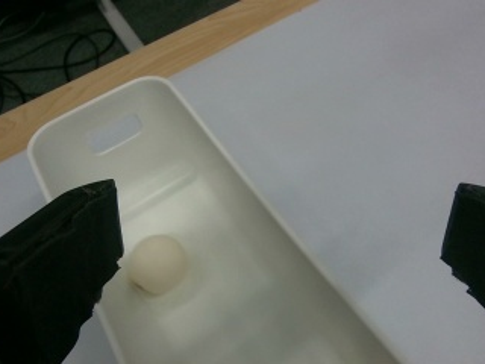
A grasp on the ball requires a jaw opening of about 43 mm.
